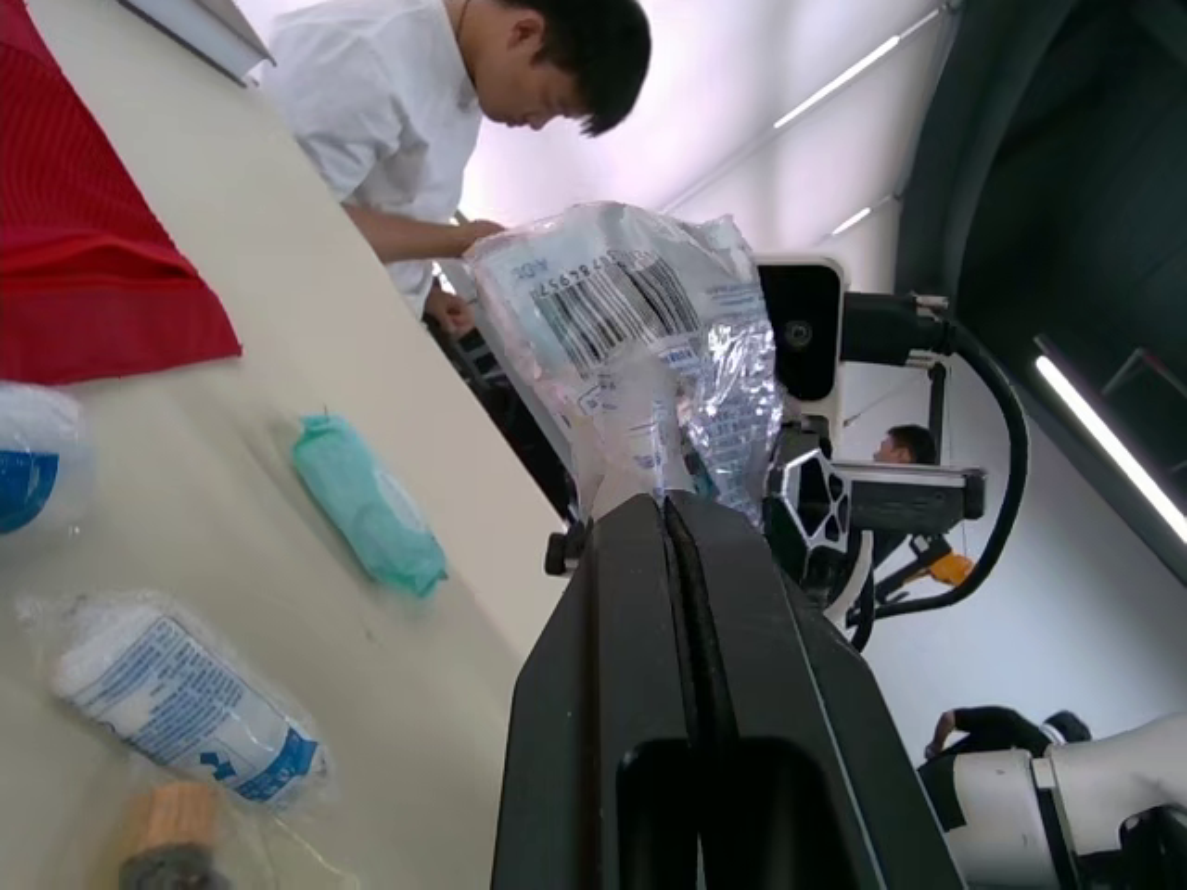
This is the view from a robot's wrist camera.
If this photo were printed on thin paper and held up to a light, would the teal packet at (x=360, y=495) look to the left or right of the white plastic-wrapped packet at (x=130, y=659) when seen from the front?
=> right
Which way would a fan aimed from the white plastic-wrapped packet at (x=130, y=659) at the teal packet at (x=360, y=495) push the air, left or right as seen by the camera?
=> right
In top-left-origin pixel coordinates, would checking whether the y of the teal packet at (x=360, y=495) is below the y of the white plastic-wrapped packet at (x=130, y=659) numerically return true?
=> yes
Which is safer from a crop that removes the bottom part of the photo, the teal packet at (x=360, y=495) or the white plastic-wrapped packet at (x=130, y=659)?
=> the teal packet
